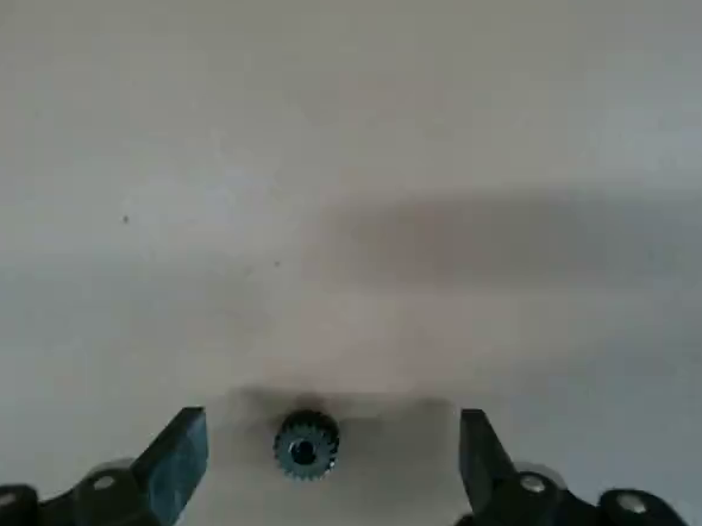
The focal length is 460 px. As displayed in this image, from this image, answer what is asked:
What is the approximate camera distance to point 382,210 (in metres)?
0.158

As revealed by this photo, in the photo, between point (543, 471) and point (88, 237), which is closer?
point (543, 471)

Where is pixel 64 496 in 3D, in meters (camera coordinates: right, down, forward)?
(-0.064, 0.052, 0.103)

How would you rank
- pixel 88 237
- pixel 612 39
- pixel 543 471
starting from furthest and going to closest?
1. pixel 88 237
2. pixel 612 39
3. pixel 543 471

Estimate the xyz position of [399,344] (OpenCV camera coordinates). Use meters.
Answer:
(0.017, 0.029, 0.161)

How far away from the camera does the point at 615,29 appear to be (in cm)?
14.5

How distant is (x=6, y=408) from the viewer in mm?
179

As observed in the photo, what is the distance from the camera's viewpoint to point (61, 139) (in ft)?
0.549

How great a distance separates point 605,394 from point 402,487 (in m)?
0.078

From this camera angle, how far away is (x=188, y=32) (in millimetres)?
159

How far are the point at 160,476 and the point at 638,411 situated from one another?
0.151m

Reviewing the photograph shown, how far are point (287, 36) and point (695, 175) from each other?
0.466 ft

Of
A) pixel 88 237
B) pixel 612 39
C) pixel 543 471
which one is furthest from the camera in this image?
pixel 88 237

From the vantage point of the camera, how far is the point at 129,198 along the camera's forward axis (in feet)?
0.547

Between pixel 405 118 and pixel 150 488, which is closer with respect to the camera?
pixel 150 488

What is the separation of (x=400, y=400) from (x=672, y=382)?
0.093 m

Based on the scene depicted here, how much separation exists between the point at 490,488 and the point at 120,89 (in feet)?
0.560

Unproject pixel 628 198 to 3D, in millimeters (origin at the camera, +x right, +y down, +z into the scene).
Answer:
(92, -21, 149)

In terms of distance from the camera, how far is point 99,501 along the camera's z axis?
9.1 cm

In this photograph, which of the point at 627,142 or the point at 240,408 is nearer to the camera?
the point at 627,142

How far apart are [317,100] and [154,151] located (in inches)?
2.39

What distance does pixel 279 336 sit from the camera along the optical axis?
0.542 feet

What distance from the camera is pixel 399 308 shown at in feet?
0.525
